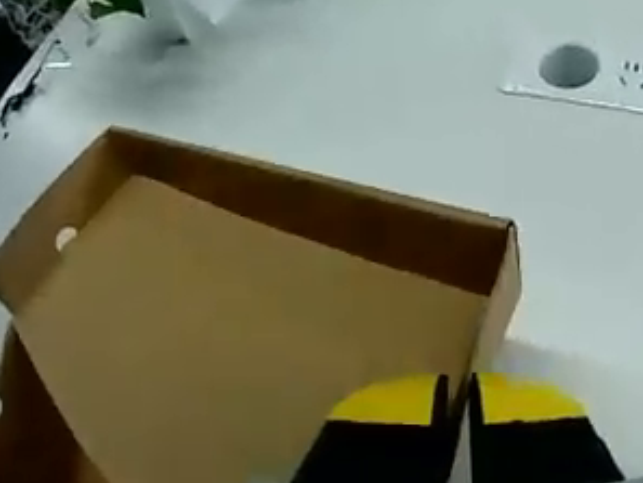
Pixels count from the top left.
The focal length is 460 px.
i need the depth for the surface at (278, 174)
19.5 cm.
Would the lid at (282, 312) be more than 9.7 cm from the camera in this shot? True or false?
True.
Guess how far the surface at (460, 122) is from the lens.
27.3 cm.
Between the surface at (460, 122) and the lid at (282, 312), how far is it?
16.9 cm.
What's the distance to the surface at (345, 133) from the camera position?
31.8 cm.
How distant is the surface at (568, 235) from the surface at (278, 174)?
14.6 cm.
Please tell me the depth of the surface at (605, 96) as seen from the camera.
22.7 cm.
